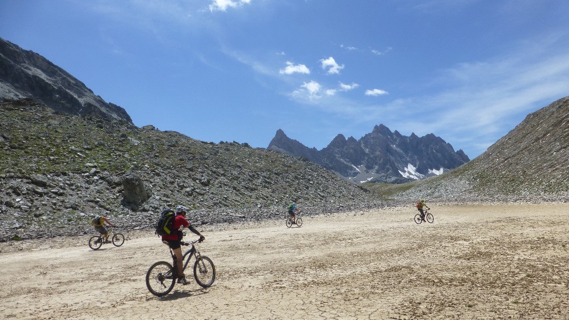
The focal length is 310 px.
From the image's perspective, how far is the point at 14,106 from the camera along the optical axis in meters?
63.1

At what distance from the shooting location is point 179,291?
1172 centimetres

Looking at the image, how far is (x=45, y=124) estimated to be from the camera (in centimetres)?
5806

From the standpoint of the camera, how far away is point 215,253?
19.7 meters

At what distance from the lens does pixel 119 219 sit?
36.4 metres

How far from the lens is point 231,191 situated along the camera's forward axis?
59312 millimetres

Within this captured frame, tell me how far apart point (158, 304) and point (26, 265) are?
519 inches

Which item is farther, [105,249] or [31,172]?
[31,172]

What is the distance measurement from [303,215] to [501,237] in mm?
29511

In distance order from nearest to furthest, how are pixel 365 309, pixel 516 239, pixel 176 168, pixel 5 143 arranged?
pixel 365 309
pixel 516 239
pixel 5 143
pixel 176 168

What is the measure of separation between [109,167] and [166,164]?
37.4 ft

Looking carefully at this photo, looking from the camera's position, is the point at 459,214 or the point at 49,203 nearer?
the point at 49,203

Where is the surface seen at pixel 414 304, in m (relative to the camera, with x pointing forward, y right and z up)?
(9.42, 3.94, -4.36)

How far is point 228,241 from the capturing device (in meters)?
24.2

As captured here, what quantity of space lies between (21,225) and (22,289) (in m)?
21.0

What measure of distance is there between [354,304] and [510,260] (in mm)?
9228

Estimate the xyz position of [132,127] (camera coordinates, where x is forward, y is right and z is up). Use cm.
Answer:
(7600, -3705, 792)

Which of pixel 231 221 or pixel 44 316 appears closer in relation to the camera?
pixel 44 316

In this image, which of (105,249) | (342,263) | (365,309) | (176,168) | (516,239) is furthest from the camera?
(176,168)

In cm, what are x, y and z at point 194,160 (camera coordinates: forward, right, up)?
(6662, -1930, -6)

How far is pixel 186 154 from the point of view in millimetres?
69438

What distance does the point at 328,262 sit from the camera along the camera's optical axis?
1592 cm

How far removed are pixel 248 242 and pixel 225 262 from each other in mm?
6593
